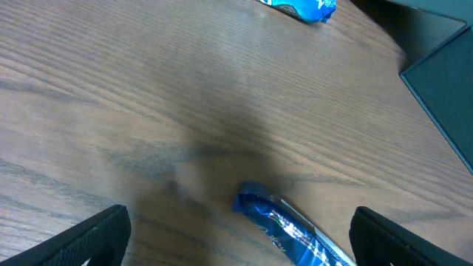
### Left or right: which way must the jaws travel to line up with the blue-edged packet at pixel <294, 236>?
right

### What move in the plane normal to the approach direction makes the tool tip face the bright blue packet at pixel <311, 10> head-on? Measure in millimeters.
right by 84 mm, up by 78 mm

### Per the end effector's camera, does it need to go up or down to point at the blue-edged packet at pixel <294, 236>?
down

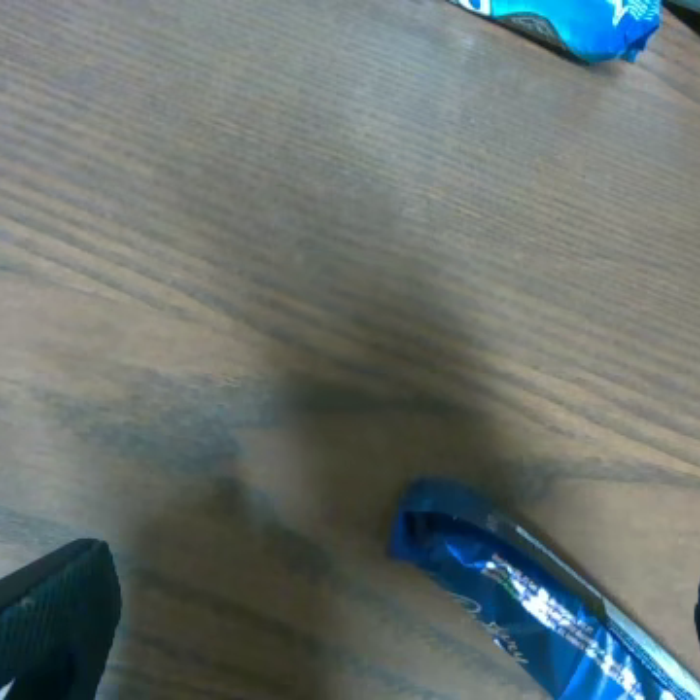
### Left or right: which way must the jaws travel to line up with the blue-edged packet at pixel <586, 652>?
right

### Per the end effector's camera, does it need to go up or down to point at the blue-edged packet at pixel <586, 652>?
down

